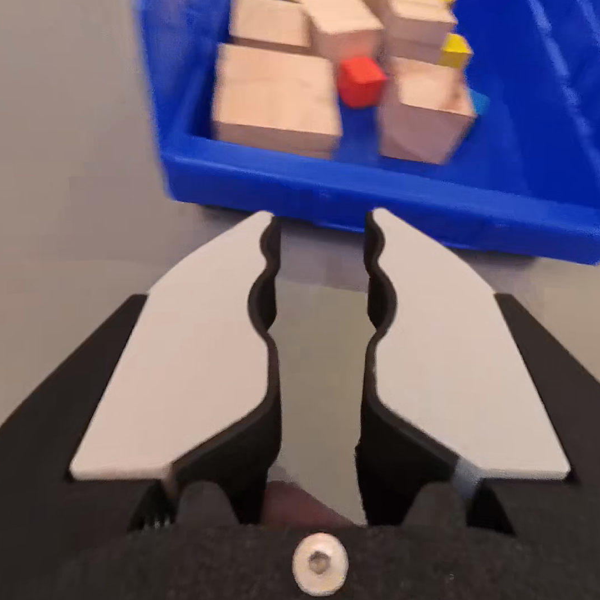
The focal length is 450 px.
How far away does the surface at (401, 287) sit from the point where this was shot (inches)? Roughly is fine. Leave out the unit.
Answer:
4
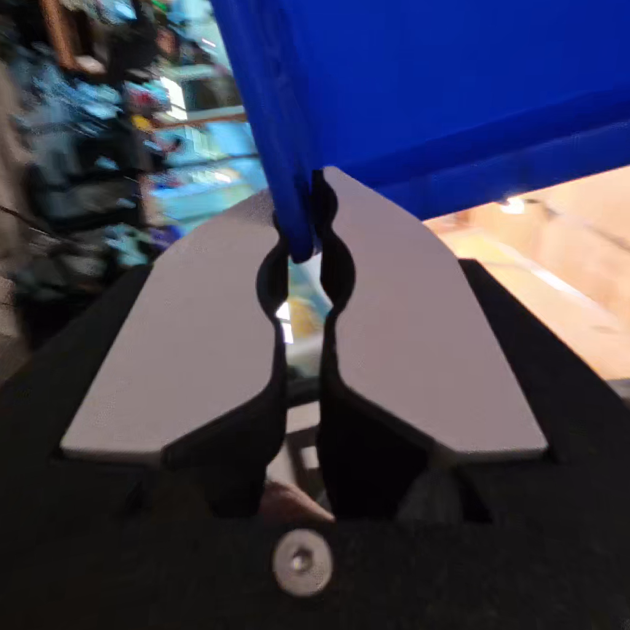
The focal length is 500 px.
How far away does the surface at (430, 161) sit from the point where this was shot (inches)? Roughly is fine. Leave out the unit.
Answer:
7
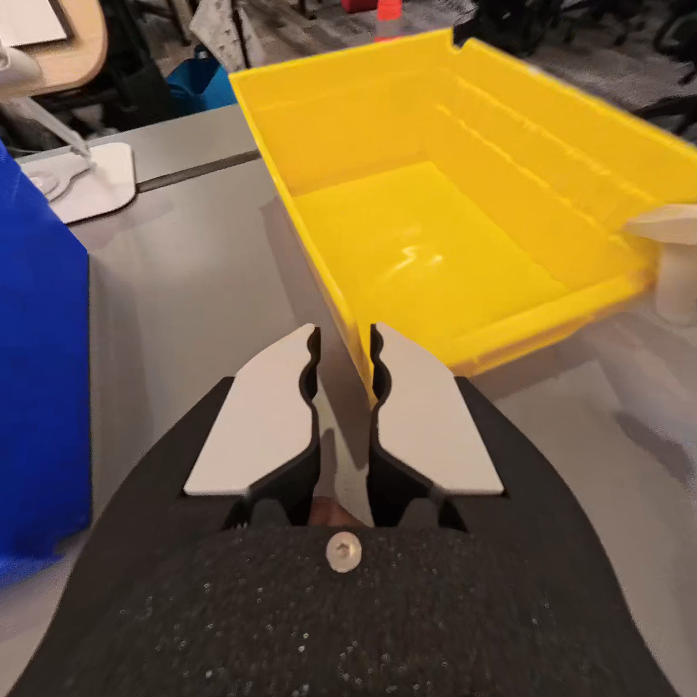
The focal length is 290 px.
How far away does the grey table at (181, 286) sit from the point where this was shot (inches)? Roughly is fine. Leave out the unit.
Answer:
10
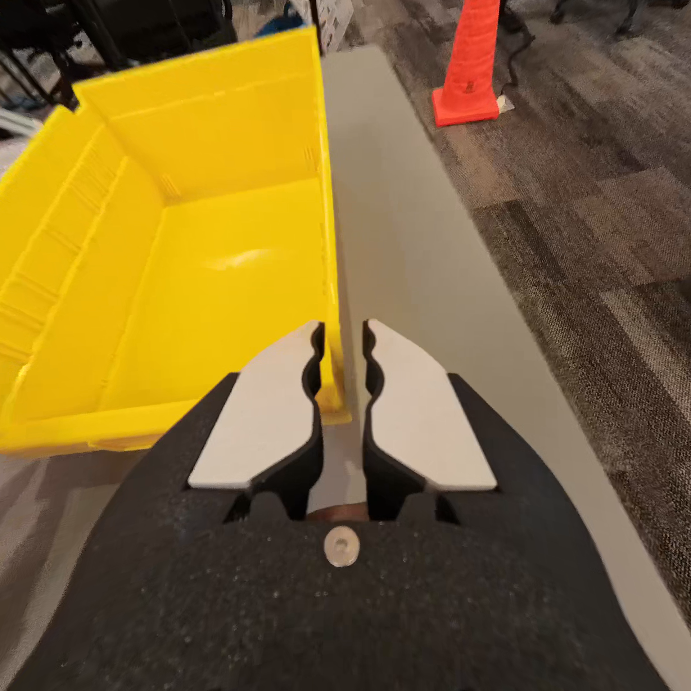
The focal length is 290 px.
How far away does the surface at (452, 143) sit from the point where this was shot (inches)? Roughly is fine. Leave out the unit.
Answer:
55
